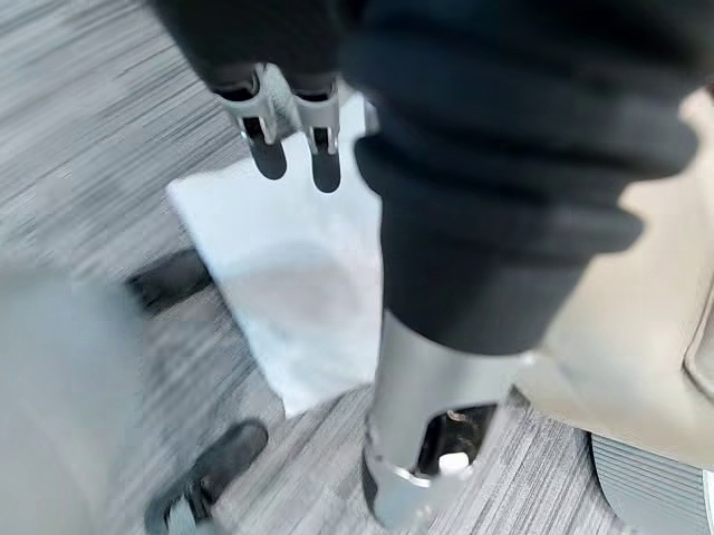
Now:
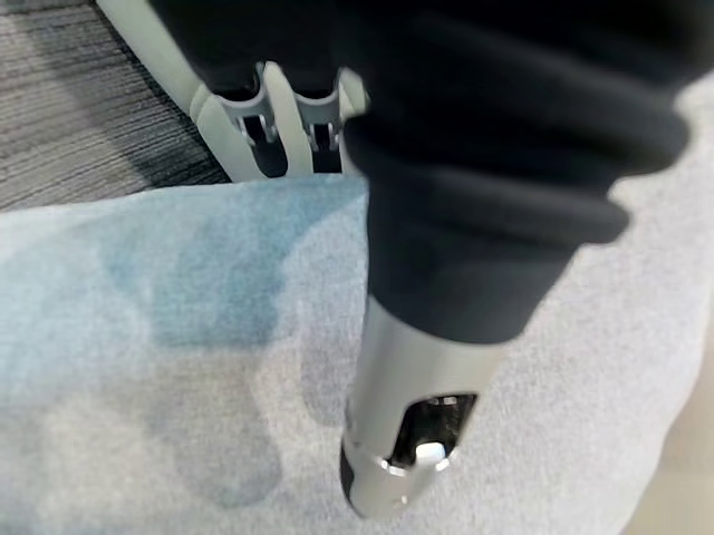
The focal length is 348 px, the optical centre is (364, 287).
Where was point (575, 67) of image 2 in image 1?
on the gripper
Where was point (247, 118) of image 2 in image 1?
on the gripper
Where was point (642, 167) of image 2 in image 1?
on the gripper
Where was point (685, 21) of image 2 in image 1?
on the gripper
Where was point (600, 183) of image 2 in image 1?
on the gripper
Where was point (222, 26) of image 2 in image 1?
on the gripper
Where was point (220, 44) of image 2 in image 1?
on the gripper
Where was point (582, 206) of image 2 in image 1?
on the gripper
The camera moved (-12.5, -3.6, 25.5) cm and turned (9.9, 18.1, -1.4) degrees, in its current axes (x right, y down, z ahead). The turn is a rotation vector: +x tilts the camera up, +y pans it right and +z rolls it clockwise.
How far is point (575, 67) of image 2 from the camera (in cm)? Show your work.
Match in image 1: it moves with the camera, so can't triangulate
Depth by eye ≈ 4.5 cm
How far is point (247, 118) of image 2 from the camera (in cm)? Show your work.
Match in image 1: it moves with the camera, so can't triangulate
Depth by eye ≈ 13.8 cm
